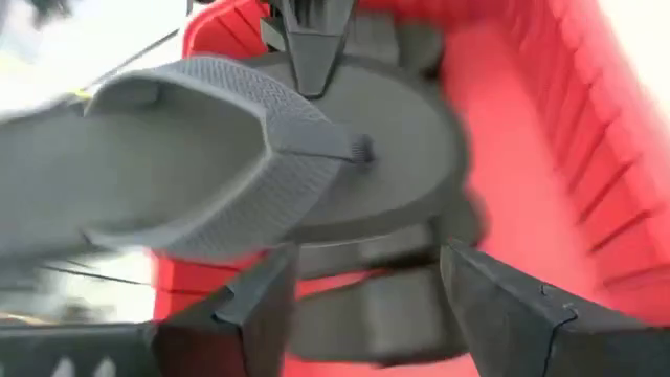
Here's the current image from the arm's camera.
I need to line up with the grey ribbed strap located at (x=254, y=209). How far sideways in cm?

4.1 cm left.

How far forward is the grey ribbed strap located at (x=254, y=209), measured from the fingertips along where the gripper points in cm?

Around 2.1 cm.

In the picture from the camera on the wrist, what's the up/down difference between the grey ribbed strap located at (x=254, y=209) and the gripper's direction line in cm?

0.6 cm up.

